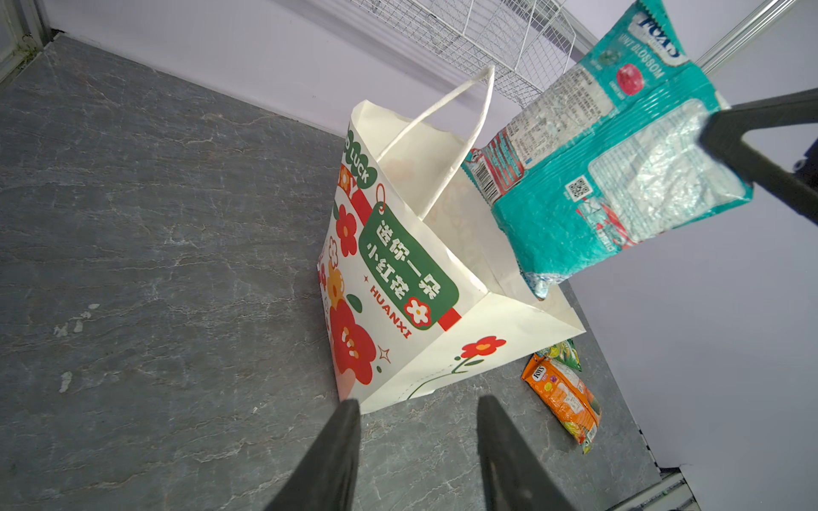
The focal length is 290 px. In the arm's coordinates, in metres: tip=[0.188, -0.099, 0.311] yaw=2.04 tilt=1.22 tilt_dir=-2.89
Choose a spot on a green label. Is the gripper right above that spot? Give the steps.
Green label: pixel (419, 286)
Spot straight below the gripper: (263, 481)
Gap right in the picture ≈ 0.045 m
Gap up in the picture ≈ 0.100 m
Picture right, in the arm's axes = (cos(yaw), sin(yaw)) = (cos(2.04), sin(2.04)) = (-0.452, 0.892)
Picture up, in the arm's axes = (-sin(yaw), cos(yaw)) = (-0.892, -0.452)
Move = gap right × picture right + gap up × picture up = 0.045 × (-0.452, 0.892) + 0.100 × (-0.892, -0.452) = (-0.110, -0.005) m
Goal = tip + move = (0.188, -0.099) + (-0.110, -0.005) = (0.078, -0.104) m
Length of the move = √((-0.110)² + (-0.005)²) = 0.110 m
Lined up (within 0.02 m)? 0.110 ≥ 0.02, so no
